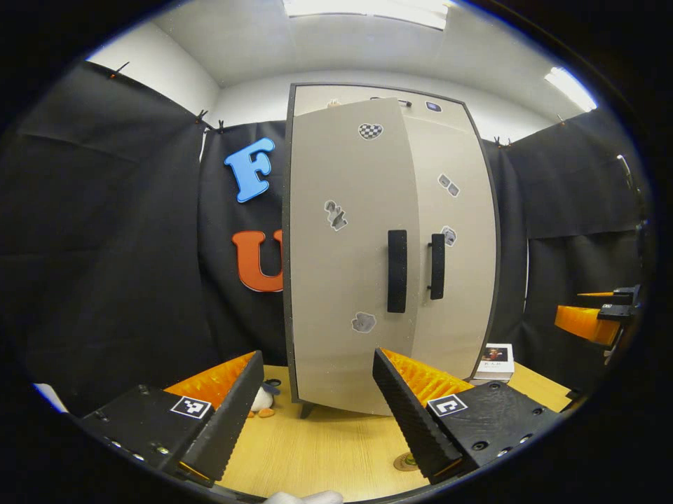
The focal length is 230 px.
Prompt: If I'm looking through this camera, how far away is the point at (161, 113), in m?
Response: 0.551 m

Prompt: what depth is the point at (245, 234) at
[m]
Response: 1.039 m

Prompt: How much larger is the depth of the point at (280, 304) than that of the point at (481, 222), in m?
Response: 0.607 m

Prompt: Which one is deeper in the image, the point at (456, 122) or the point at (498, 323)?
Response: the point at (498, 323)

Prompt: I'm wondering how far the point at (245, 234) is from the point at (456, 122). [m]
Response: 1.031 m

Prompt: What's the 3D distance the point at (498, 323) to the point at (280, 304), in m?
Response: 1.230 m

